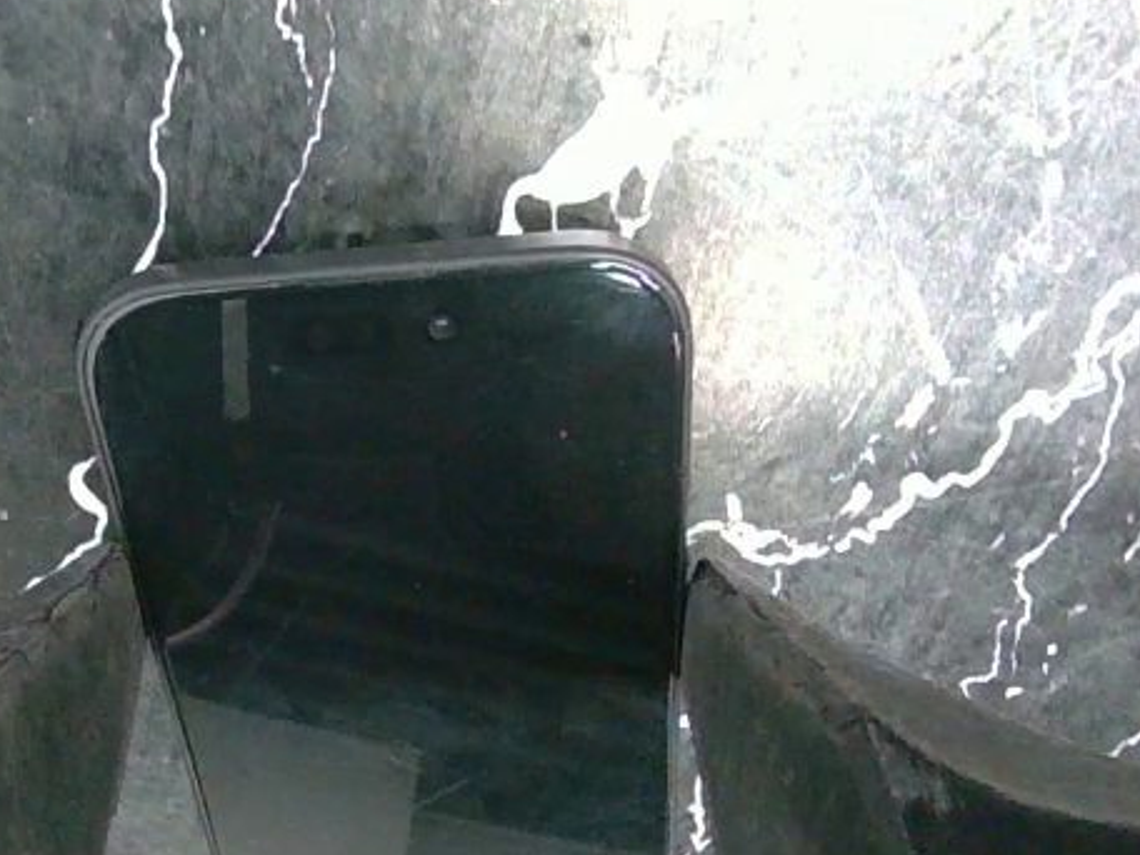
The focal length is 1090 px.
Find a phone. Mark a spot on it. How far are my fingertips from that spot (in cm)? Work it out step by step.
Where the fingertips would meet: at (410, 579), depth ~ 14.9 cm
Phone: at (391, 416), depth ~ 12.6 cm
Ahead = object depth - fingertip depth = 12.6 - 14.9 = -2.3 cm
Right of the fingertips ~ -0.2 cm
Down from the fingertips ~ -2.2 cm
Total distance = sqrt(ahead**2 + right**2 + down**2) = sqrt((-2.3)**2 + (-0.2)**2 + (-2.2)**2) = 3.2 cm
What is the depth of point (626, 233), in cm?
13.0
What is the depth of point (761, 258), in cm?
13.2
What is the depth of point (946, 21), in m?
0.120
